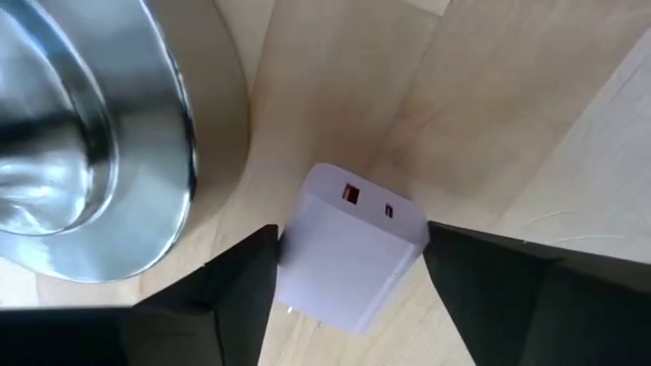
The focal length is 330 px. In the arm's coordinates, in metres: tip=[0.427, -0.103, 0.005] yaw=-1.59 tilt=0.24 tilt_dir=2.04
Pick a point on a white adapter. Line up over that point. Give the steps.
White adapter: at (356, 235)
Spot straight below the gripper: (356, 238)
Error right in the image ≈ 0.001 m
Error up in the image ≈ 0.008 m
Image right, in the arm's axes = (cos(yaw), sin(yaw)) = (cos(-1.59), sin(-1.59)) = (-0.019, -1.000)
Image up, in the arm's axes = (-sin(yaw), cos(yaw)) = (1.000, -0.019)
Move = error right · image right + error up · image up = 0.001 · (-0.019, -1.000) + 0.008 · (1.000, -0.019) = (0.008, -0.001) m
Goal = tip + move = (0.427, -0.103) + (0.008, -0.001) = (0.435, -0.104) m
Length of the move = √(0.008² + (-0.001)²) = 0.008 m
Lined up to begin with (within 0.02 m)? 0.008 < 0.02, so yes
